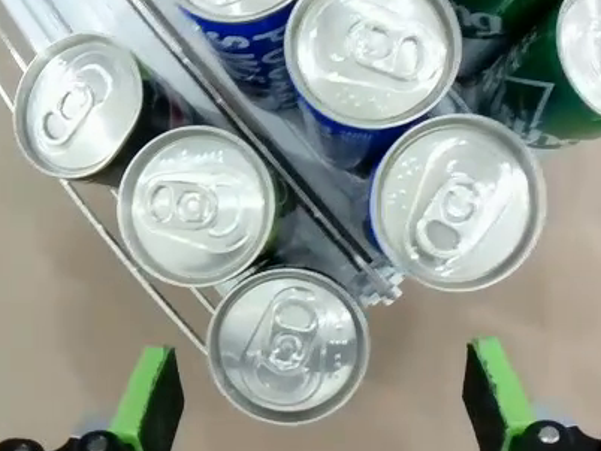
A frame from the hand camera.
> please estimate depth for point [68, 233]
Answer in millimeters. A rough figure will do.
approximately 304 millimeters
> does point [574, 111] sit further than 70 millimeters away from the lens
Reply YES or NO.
YES
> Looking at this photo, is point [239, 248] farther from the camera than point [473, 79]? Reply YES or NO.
NO
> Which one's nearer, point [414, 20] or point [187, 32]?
point [414, 20]
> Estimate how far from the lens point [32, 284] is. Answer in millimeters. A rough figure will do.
approximately 306 millimeters
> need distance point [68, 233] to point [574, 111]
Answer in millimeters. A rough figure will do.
approximately 275 millimeters
